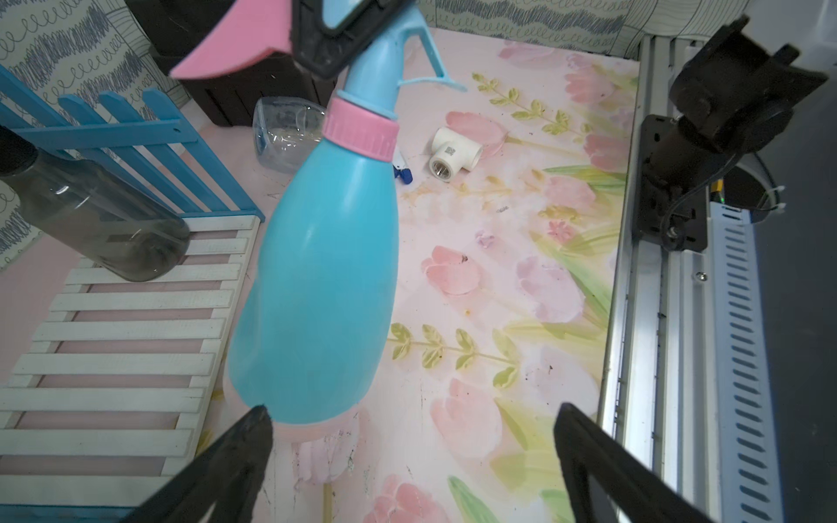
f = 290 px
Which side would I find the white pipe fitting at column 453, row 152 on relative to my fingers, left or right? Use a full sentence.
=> In the photo, the white pipe fitting at column 453, row 152 is found to the right of the gripper.
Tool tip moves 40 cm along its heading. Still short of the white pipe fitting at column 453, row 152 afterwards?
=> No.
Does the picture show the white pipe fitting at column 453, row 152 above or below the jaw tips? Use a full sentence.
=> The white pipe fitting at column 453, row 152 appears above the jaw tips in the picture.
